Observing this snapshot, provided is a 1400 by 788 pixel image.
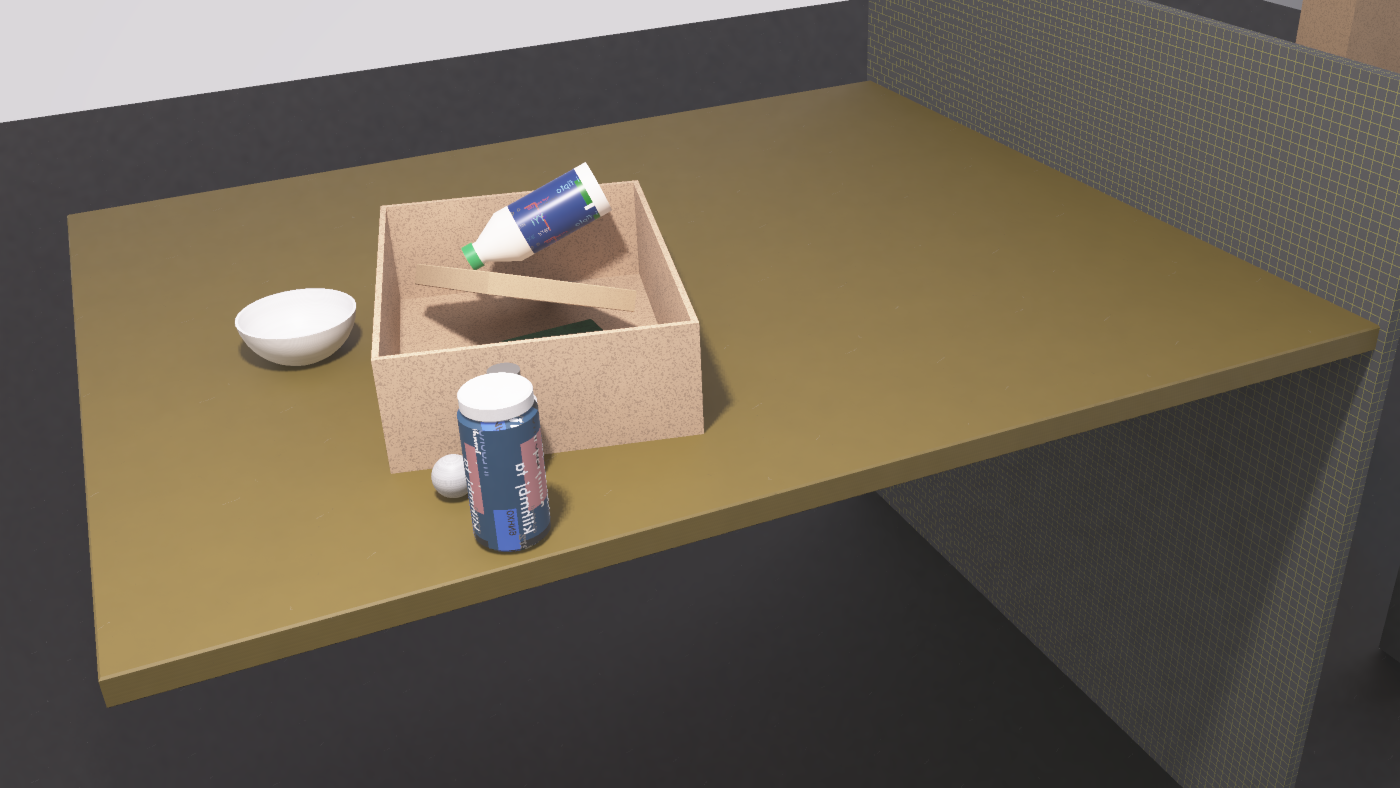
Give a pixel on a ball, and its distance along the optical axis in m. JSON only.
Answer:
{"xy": [450, 476], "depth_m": 1.215}

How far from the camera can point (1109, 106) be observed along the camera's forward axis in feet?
5.892

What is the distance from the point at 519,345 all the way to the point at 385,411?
138 mm

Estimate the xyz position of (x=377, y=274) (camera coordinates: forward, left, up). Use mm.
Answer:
(1394, 330, 122)

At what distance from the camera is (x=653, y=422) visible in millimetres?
1306

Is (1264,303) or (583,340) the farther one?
(1264,303)

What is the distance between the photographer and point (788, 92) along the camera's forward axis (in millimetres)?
5129

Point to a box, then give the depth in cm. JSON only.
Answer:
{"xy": [525, 287], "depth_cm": 136.6}

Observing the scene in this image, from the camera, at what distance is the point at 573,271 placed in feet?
5.393

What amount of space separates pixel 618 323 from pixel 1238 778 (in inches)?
42.38

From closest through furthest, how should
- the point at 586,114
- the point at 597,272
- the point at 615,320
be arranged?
1. the point at 615,320
2. the point at 597,272
3. the point at 586,114

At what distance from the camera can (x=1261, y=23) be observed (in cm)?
574.3

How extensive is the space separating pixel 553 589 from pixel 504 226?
1.094m

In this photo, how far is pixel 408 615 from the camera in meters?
1.124

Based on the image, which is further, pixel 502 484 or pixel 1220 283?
pixel 1220 283

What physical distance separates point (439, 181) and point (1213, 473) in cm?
114.9

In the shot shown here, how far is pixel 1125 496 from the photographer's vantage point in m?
1.954

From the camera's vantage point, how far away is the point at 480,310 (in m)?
1.585

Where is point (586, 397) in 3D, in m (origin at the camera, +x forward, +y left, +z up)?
(1.280, 0.107, -0.003)
